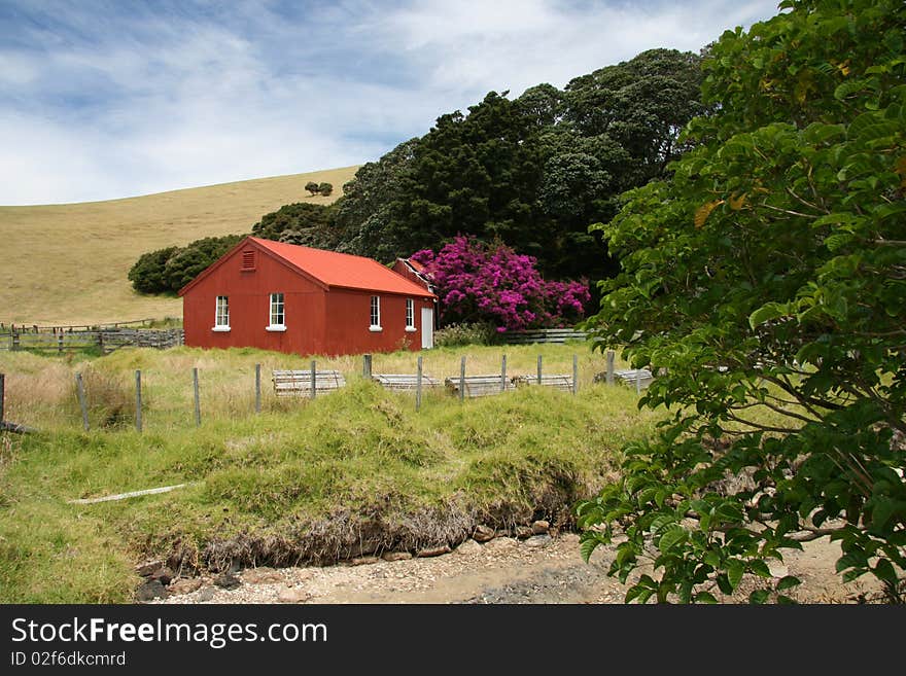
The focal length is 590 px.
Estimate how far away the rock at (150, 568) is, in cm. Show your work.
Endpoints: (136, 571), (164, 567)
Physical size: about 35.6 cm
Size in pixels = sqrt((164 - 136)^2 + (571 - 567)^2) = 28 px
Depth = focal length * physical size / size in pixels = 590 * 35.6 / 28 = 750.1 cm
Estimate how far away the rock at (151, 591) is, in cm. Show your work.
Endpoints: (136, 592), (167, 592)
Physical size: about 37.9 cm
Size in pixels = 167 - 136 = 31 px
Depth = focal length * physical size / size in pixels = 590 * 37.9 / 31 = 721.3 cm
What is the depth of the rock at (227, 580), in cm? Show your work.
Endpoints: (214, 579), (241, 583)
Physical size: about 35.2 cm
Size in pixels = sqrt((241 - 214)^2 + (583 - 579)^2) = 27 px
Depth = focal length * physical size / size in pixels = 590 * 35.2 / 27 = 769.2 cm
